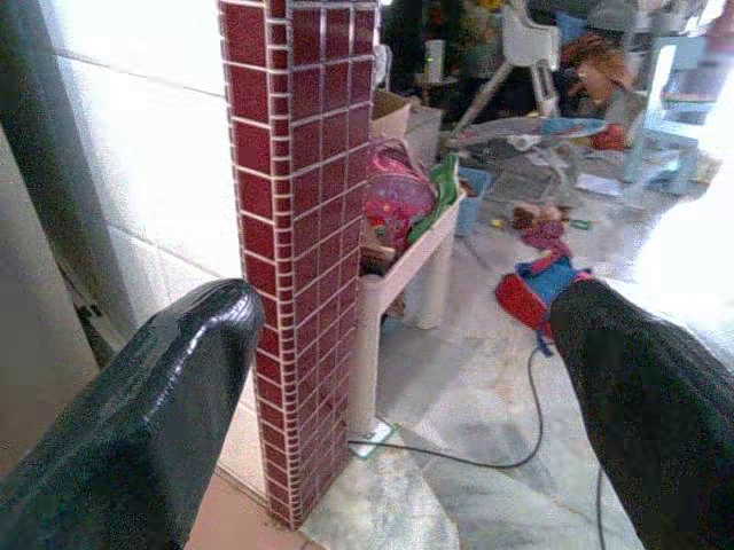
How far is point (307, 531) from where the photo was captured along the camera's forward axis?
31.47 inches

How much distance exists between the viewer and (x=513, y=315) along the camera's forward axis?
4.169 ft

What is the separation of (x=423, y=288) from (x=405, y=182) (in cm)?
33.7

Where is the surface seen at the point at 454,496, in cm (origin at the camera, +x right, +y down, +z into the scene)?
(16.2, 41.7, 85.5)

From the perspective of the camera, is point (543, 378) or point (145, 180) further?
point (543, 378)

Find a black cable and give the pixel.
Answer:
(457, 460)

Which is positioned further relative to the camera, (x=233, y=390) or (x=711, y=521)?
(x=233, y=390)

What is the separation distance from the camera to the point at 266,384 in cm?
61.0

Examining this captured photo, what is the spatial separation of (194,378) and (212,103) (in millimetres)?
422

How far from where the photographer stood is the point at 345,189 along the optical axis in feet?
1.79

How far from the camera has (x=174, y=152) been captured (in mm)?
500

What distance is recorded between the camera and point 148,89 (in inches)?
18.79

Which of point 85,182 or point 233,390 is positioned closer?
point 233,390

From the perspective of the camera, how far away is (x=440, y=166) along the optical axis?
39.45 inches

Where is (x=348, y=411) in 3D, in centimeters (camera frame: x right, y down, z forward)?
(-3.4, 26.3, 86.5)

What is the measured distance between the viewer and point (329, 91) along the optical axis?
0.45 m

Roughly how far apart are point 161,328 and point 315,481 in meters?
0.80

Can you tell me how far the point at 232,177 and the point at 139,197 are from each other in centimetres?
19.1
